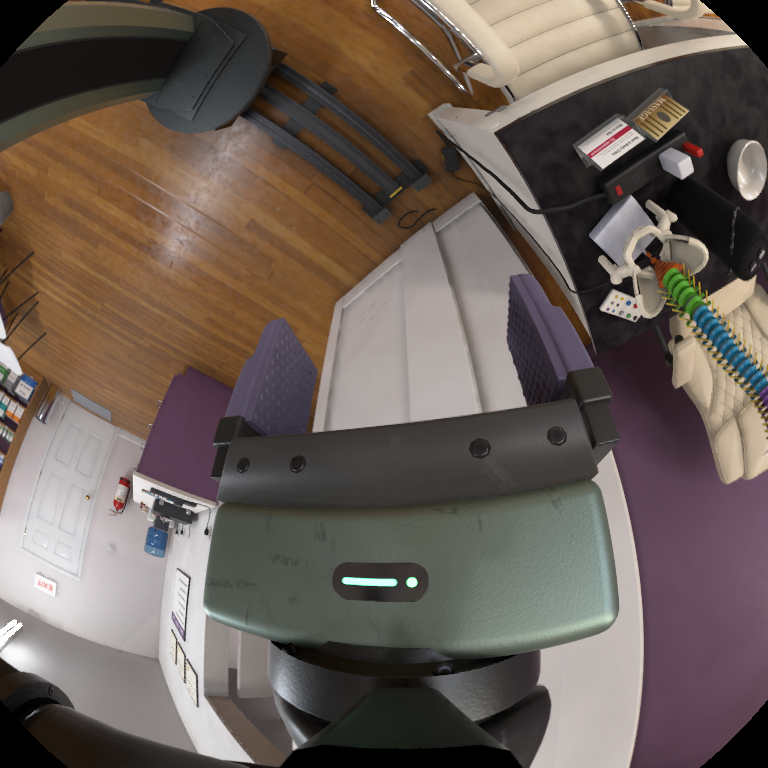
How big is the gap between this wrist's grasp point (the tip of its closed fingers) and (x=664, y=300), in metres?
0.431

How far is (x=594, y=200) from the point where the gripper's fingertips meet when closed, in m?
0.437

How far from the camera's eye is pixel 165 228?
1.003 metres

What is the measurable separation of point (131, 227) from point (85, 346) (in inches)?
57.37

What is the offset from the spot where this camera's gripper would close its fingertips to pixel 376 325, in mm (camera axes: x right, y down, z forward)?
(-33, -179, 905)

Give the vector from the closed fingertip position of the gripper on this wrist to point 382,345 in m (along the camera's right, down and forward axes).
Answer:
(-0.012, -0.097, 0.814)

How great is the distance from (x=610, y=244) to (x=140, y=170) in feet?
5.326

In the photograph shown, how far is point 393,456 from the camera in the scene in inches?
2.57

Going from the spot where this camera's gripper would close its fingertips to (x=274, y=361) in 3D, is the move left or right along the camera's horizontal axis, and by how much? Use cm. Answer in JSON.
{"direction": "left", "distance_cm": 5.0}

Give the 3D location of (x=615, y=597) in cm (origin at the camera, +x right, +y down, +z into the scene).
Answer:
(4.3, 4.0, 3.4)

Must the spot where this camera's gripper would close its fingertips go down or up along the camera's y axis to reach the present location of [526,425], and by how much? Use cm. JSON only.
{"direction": "down", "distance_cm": 3.4}

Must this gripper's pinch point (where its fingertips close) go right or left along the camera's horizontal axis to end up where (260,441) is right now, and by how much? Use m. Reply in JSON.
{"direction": "left", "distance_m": 0.041}

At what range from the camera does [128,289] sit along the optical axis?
124.2 cm

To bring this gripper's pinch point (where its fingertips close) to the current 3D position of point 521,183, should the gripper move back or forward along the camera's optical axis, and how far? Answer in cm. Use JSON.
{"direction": "forward", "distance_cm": 25.0}

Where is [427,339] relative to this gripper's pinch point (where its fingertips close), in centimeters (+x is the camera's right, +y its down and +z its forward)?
(10.4, -8.9, 62.5)

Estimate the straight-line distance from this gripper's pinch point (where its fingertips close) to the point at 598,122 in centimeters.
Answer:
43.6

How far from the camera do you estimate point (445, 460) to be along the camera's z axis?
0.202 ft

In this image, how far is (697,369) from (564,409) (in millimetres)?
1406

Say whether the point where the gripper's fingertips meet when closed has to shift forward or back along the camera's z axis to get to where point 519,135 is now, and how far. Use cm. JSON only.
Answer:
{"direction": "forward", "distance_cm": 13.1}

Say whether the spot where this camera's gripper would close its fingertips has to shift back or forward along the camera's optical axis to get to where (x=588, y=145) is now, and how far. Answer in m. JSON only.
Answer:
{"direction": "forward", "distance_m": 0.111}
